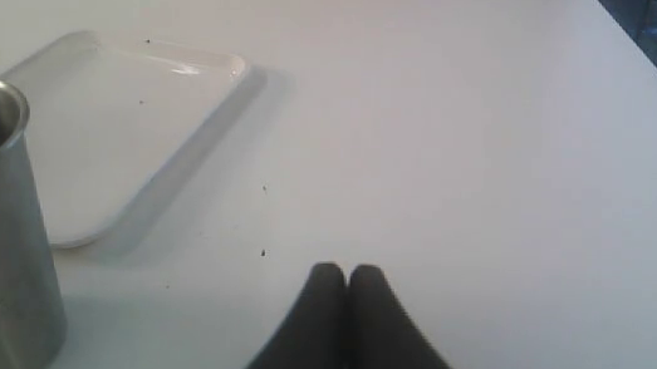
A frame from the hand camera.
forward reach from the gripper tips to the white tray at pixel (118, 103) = 374 mm
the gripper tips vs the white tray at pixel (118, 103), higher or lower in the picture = lower
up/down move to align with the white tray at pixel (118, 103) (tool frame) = down: 54 mm
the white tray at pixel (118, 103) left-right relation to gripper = left
